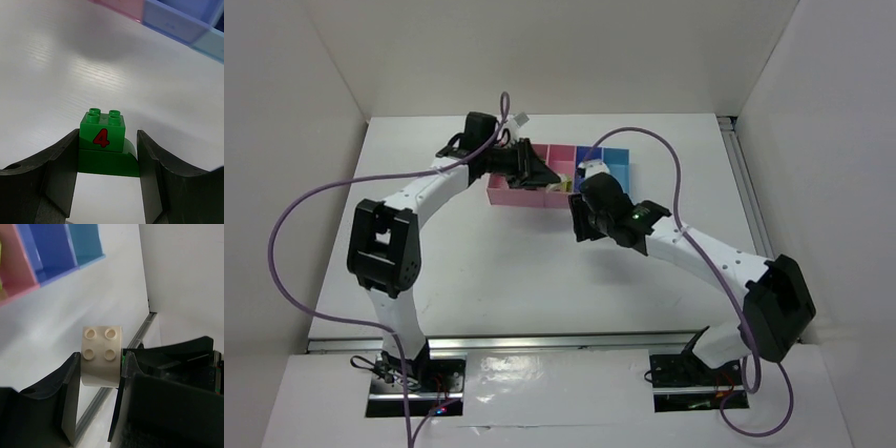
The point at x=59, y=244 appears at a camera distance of 9.9 inches.
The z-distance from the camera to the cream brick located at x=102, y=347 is 5.5 inches.
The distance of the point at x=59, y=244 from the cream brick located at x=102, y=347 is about 7.4 inches.
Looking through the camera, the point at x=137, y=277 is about 24.0 inches away.
